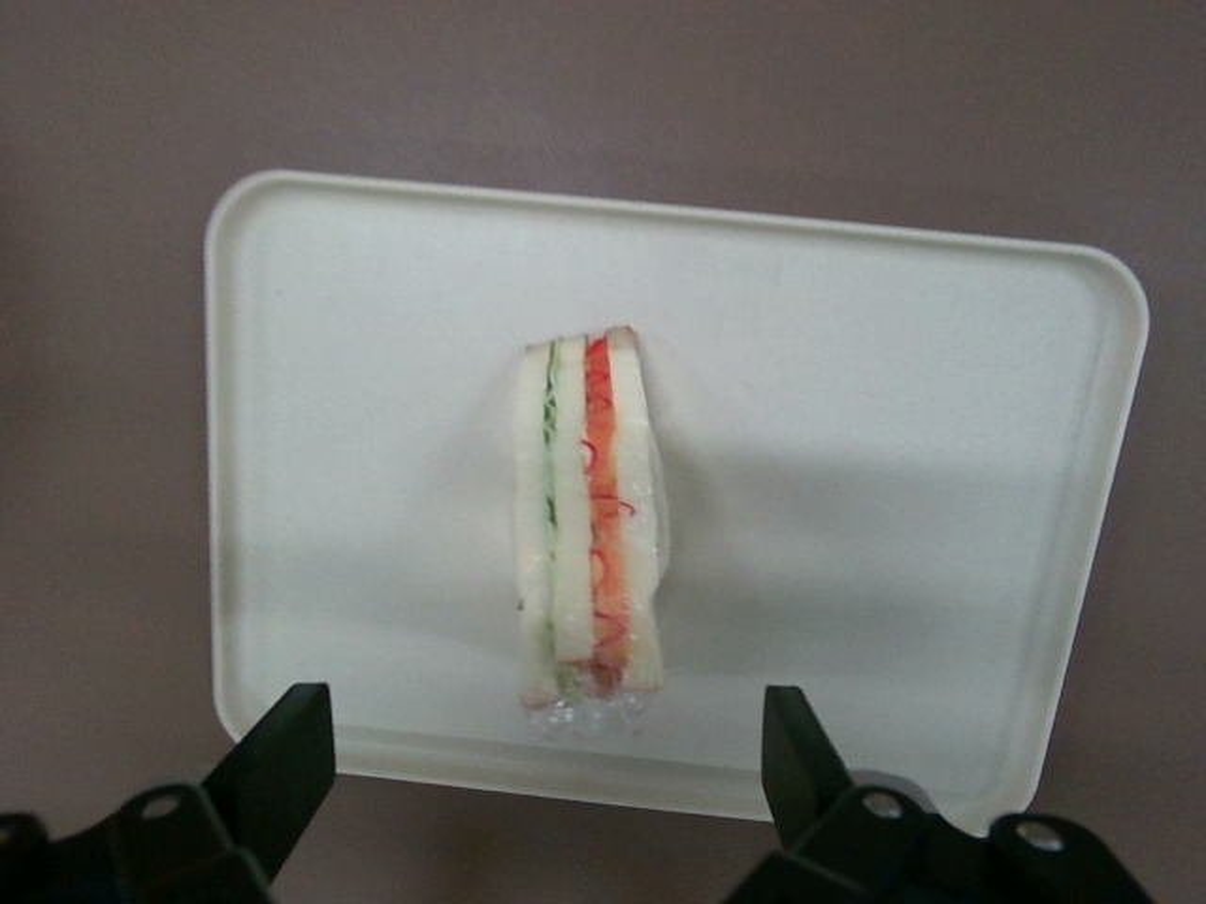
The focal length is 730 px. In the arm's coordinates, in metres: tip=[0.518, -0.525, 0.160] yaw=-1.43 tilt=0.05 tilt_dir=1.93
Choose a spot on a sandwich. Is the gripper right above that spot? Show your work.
Sandwich: at (590, 530)
Spot straight below the gripper: (582, 575)
Offset right in the image ≈ 0.003 m
Offset up in the image ≈ 0.013 m
Image right, in the arm's axes = (cos(yaw), sin(yaw)) = (cos(-1.43), sin(-1.43)) = (0.140, -0.990)
Image up, in the arm's axes = (-sin(yaw), cos(yaw)) = (0.990, 0.140)
Move = offset right · image right + offset up · image up = 0.003 · (0.140, -0.990) + 0.013 · (0.990, 0.140) = (0.013, -0.001) m
Target = tip + move = (0.518, -0.525) + (0.013, -0.001) = (0.531, -0.526) m
Length of the move = √(0.013² + (-0.001)²) = 0.013 m
Lined up (within 0.02 m)? 0.013 < 0.02, so yes
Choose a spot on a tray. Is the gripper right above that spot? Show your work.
Tray: at (884, 473)
Spot straight below the gripper: (582, 575)
Offset right in the image ≈ 0.125 m
Offset up in the image ≈ 0.020 m
Image right, in the arm's axes = (cos(yaw), sin(yaw)) = (cos(-1.43), sin(-1.43)) = (0.140, -0.990)
Image up, in the arm's axes = (-sin(yaw), cos(yaw)) = (0.990, 0.140)
Move = offset right · image right + offset up · image up = 0.125 · (0.140, -0.990) + 0.020 · (0.990, 0.140) = (0.037, -0.121) m
Target = tip + move = (0.518, -0.525) + (0.037, -0.121) = (0.555, -0.646) m
Length of the move = √(0.037² + (-0.121)²) = 0.127 m
Lined up (within 0.02 m)? 0.127 ≥ 0.02, so no
